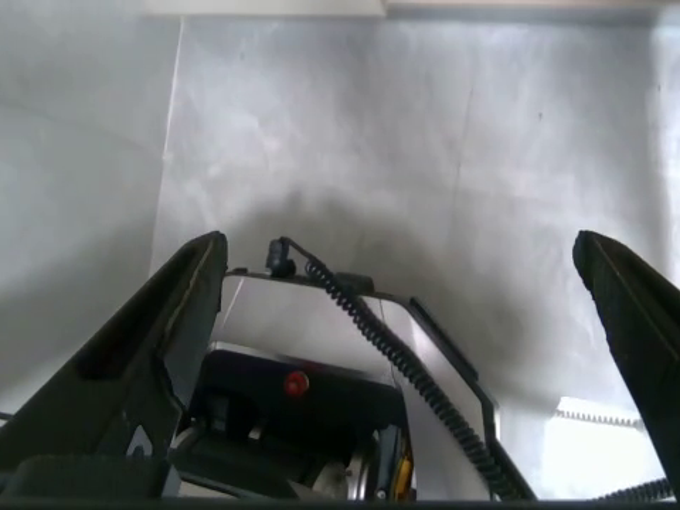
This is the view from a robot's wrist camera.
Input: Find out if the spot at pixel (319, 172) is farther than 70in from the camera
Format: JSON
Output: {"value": false}
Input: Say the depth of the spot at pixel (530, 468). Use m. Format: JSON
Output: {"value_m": 0.726}
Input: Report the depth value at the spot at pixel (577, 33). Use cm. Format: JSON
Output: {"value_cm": 67.7}
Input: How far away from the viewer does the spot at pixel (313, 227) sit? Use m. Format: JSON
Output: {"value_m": 0.831}
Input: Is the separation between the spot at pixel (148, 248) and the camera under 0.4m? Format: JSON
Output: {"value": false}
